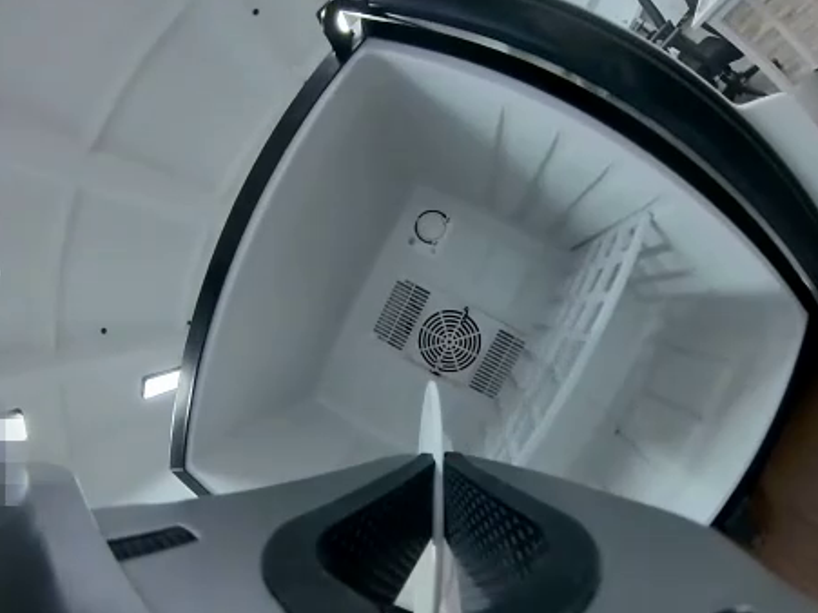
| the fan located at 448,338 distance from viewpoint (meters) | 0.360 |
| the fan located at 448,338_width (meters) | 0.082 |
